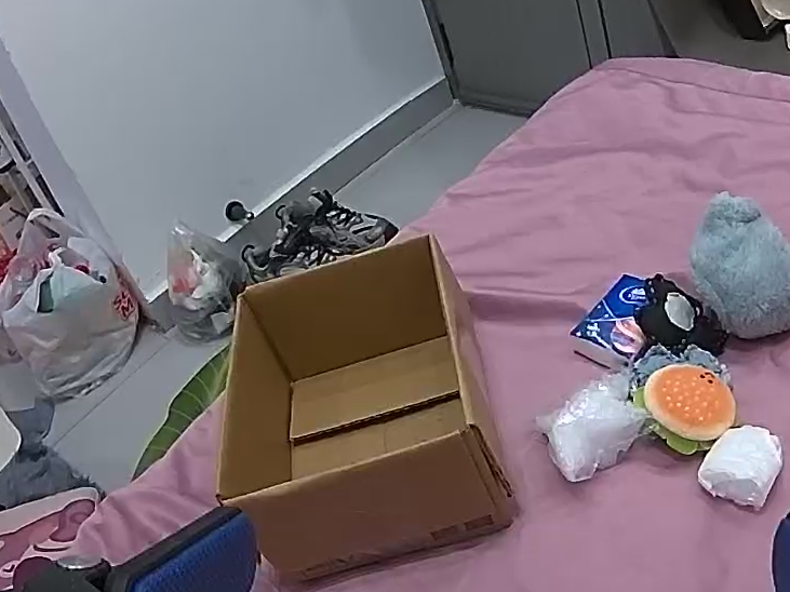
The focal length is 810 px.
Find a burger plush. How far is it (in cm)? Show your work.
Pixel: (690, 402)
Opposite edges: (658, 369), (718, 438)
Span in the image = √((718 − 658)² + (438 − 369)²) = 91 px
Actual span ≈ 5.7 cm
Depth = focal length × actual span / span in the image = 810 × 5.7 / 91 = 50.7 cm
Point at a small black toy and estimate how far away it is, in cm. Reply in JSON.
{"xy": [672, 311], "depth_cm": 55.3}
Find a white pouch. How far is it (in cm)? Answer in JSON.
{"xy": [739, 463], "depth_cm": 44.2}
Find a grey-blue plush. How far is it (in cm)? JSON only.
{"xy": [748, 267], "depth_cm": 51.6}
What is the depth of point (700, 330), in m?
0.554
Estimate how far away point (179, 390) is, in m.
1.429
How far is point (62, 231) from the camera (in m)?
1.517
